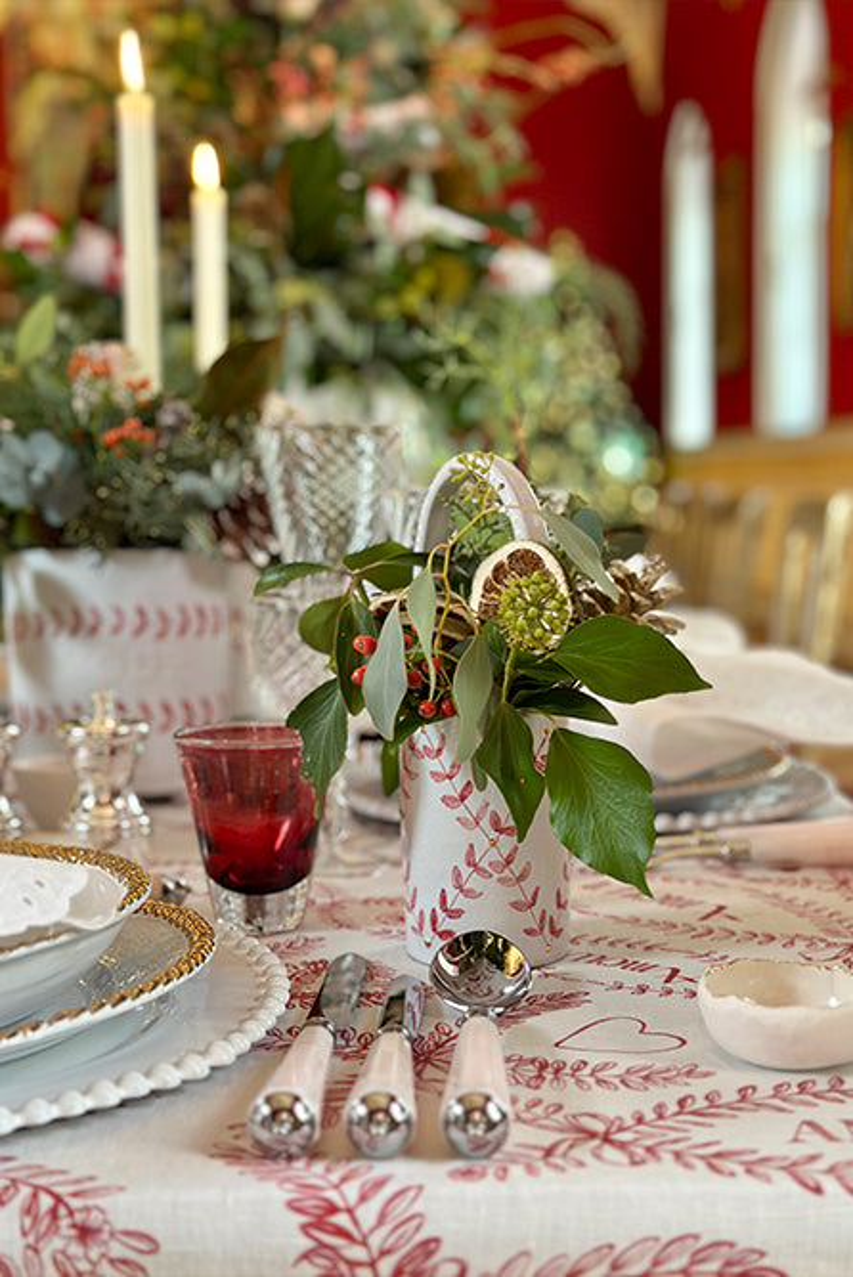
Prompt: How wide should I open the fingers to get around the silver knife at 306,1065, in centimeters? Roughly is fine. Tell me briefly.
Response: For the silver knife at 306,1065, the width is 2 centimetres.

